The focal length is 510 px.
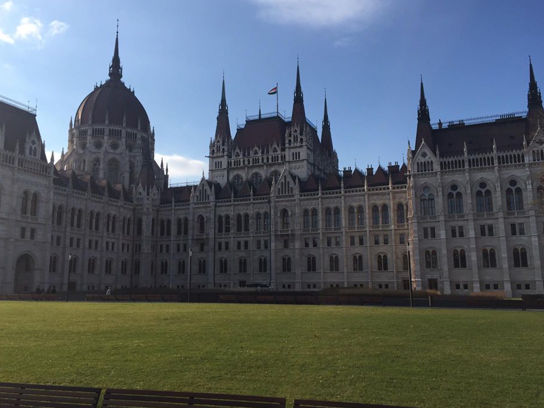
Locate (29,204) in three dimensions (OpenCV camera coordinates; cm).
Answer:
(-3306, 8, 6954)

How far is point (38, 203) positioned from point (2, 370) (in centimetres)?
6208

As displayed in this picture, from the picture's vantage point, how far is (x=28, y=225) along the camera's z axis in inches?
2711

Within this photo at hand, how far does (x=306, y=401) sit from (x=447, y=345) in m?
11.6

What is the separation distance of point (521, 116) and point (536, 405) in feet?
230

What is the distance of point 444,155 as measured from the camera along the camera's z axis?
74455 millimetres

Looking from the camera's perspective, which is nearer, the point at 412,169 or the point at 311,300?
the point at 311,300

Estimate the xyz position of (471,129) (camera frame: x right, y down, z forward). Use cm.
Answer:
(2917, -1082, 7484)

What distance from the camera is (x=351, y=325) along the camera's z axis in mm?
25089

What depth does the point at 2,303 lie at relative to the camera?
43939 mm

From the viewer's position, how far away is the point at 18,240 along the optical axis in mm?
66802

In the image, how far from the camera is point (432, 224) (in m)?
71.7

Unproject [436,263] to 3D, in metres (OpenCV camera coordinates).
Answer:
(22.69, 8.25, 70.61)

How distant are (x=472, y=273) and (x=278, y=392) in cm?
6149

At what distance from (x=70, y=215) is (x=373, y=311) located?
192ft

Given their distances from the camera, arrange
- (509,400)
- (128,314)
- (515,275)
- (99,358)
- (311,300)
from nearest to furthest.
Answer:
(509,400)
(99,358)
(128,314)
(311,300)
(515,275)

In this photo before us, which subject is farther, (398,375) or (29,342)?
(29,342)

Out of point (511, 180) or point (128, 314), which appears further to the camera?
point (511, 180)

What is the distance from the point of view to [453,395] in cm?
1268

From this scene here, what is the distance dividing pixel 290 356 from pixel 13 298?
46.8 meters

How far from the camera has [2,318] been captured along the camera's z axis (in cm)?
2760

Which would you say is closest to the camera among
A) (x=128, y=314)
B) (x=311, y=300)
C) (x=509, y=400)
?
(x=509, y=400)

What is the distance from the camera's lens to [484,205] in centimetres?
6981
